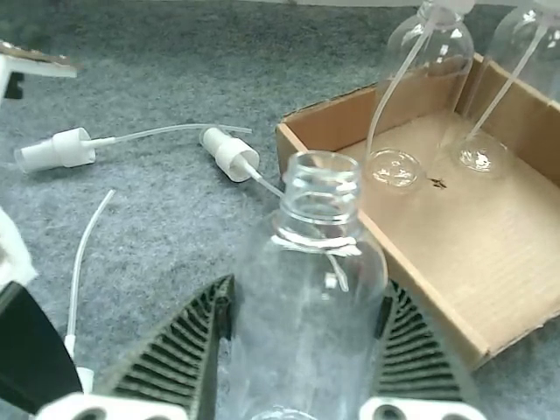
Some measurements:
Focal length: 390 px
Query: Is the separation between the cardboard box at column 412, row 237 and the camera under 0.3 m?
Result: yes
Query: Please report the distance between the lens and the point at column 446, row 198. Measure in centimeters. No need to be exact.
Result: I'd say 24 cm.
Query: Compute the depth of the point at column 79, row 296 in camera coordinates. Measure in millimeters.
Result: It's 201 mm away.
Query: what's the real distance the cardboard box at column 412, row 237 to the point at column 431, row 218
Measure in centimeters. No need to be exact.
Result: Roughly 2 cm in a straight line.
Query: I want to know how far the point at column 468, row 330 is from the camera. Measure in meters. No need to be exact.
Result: Estimated at 0.15 m.
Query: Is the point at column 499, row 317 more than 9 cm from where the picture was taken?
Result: yes
